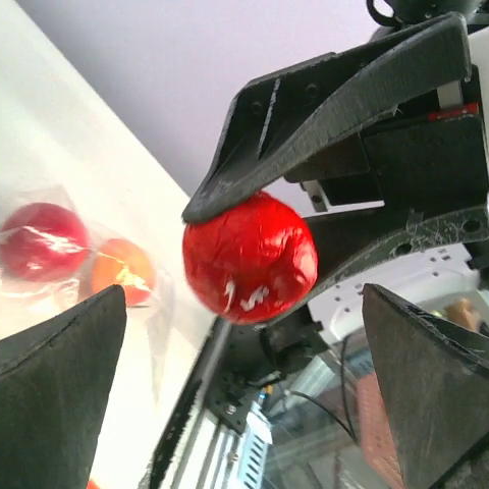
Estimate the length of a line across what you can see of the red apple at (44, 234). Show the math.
True span ≈ 7.4 cm
Opposite edges: (44, 203), (44, 280)
Span in pixels = 280 - 203 = 77 px
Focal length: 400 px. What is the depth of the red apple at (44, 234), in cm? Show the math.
Depth = focal length × true span / span in pixels = 400 × 7.4 / 77 = 38.4 cm
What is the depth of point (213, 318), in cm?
60.0
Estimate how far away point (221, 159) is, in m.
0.178
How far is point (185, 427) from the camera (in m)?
0.444
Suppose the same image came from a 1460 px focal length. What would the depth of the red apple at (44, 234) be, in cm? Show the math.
Depth = focal length × true span / span in pixels = 1460 × 7.4 / 77 = 140.3 cm
